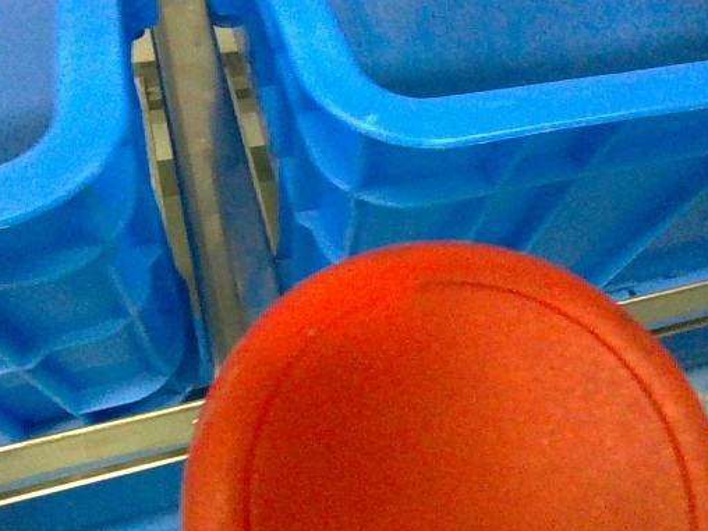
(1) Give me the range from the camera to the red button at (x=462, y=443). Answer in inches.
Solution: Around 2.7 inches.
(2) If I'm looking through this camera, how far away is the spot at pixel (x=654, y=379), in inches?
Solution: Around 2.8 inches.
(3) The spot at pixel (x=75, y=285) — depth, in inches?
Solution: Around 5.7 inches.
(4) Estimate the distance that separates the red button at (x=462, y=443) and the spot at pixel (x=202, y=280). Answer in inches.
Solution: Around 8.3 inches.
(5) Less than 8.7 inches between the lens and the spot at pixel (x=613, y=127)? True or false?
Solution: True.
